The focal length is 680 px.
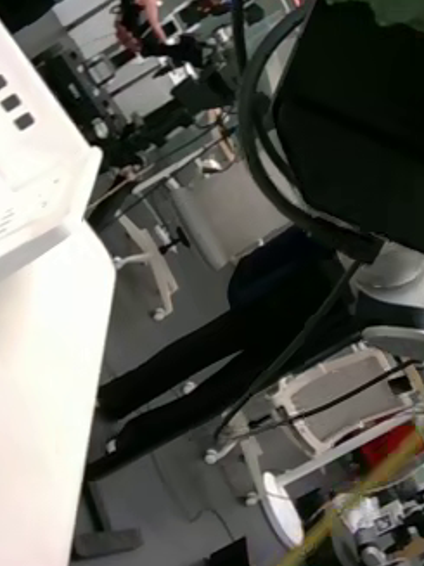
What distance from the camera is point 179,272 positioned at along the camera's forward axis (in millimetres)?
4551

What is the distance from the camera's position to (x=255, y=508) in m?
3.549

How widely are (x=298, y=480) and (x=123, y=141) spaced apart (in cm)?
342.5

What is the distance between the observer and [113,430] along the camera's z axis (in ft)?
8.104

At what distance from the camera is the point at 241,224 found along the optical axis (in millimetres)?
3672

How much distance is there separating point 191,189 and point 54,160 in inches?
113.32

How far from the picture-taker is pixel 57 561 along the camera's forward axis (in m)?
0.545

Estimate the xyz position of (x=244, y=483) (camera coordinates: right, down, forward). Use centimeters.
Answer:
(17.8, 105.2, 359.5)

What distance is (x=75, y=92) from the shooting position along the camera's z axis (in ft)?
14.436

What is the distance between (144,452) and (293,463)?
1.839 metres

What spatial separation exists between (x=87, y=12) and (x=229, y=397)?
4.165m

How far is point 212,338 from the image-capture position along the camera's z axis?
7.307 ft

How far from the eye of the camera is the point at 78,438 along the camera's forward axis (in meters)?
0.677

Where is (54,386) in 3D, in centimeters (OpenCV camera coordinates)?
(-15.4, 10.2, 69.0)

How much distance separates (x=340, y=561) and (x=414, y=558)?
126.9 cm

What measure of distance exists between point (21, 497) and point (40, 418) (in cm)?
9.9

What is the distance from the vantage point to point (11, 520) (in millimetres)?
522

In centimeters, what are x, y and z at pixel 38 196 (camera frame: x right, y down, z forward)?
(-18.5, -9.4, 74.9)
